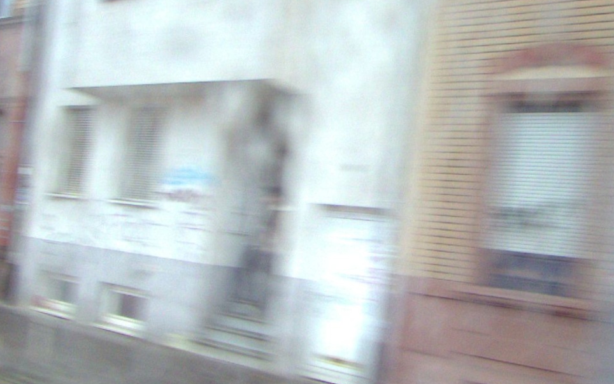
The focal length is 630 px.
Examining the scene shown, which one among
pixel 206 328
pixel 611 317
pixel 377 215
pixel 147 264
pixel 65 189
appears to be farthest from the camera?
pixel 65 189

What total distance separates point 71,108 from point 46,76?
867 millimetres

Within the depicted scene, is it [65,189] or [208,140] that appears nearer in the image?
[208,140]

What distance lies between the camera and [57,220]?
10.8m

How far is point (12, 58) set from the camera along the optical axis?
12.2 m

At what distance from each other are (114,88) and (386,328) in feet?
17.3

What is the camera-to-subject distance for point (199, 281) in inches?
345

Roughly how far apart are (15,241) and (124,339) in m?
3.36

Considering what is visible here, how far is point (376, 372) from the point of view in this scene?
7.00 m

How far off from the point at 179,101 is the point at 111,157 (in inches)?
62.4

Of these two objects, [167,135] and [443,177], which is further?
[167,135]

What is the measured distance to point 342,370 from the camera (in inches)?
291

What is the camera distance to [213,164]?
892cm

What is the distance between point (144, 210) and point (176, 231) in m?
0.73

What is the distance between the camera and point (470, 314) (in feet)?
21.1

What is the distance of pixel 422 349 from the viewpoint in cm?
672

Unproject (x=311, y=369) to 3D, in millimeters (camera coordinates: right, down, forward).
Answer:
(61, 2105, 7622)

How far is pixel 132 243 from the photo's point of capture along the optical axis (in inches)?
381

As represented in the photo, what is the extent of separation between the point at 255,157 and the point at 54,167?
12.5 feet

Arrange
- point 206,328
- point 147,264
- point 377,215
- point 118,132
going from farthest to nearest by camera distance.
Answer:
point 118,132 → point 147,264 → point 206,328 → point 377,215

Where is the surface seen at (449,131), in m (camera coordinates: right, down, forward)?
(1.59, -0.64, 6.96)

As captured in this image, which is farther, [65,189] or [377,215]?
[65,189]

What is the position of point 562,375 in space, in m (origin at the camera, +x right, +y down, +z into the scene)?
(2.50, 1.72, 5.84)
